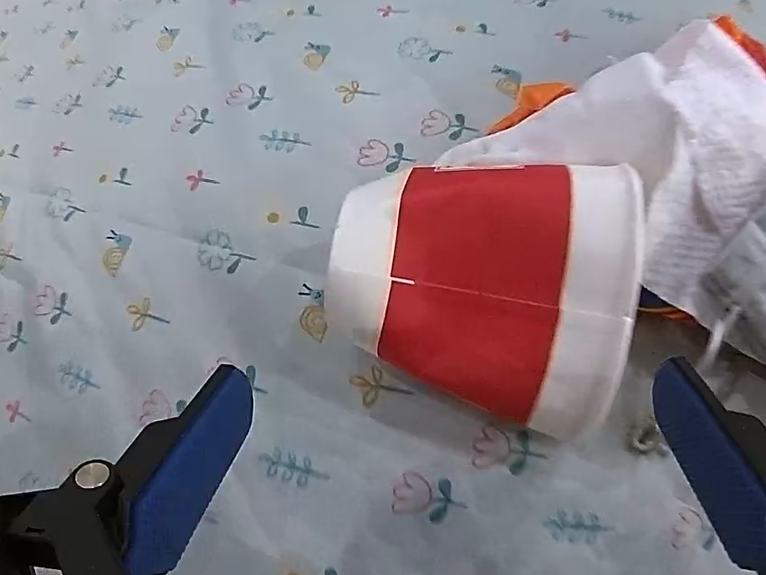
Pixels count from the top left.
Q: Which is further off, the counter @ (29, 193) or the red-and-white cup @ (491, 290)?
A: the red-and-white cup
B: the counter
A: B
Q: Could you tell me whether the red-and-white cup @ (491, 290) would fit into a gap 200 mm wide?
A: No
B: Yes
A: B
